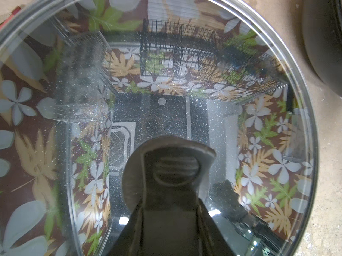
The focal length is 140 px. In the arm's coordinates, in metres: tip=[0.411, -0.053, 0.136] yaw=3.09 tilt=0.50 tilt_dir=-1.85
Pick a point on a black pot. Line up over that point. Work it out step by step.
Black pot: pixel (334, 55)
Going straight down, the gripper lands at: (171, 206)
Gap right in the image ≈ 0.201 m
Gap up in the image ≈ 0.130 m
Image right, in the arm's axes = (cos(yaw), sin(yaw)) = (cos(3.09), sin(3.09)) = (-0.999, 0.052)
Image up, in the arm's axes = (-sin(yaw), cos(yaw)) = (-0.052, -0.999)
Move = gap right × image right + gap up × image up = 0.201 × (-0.999, 0.052) + 0.130 × (-0.052, -0.999) = (-0.208, -0.119) m
New position = tip + move = (0.411, -0.053) + (-0.208, -0.119) = (0.203, -0.172) m
Length of the move = √((-0.208)² + (-0.119)²) = 0.240 m
Lined up before the move (within 0.02 m)? 0.240 ≥ 0.02, so no
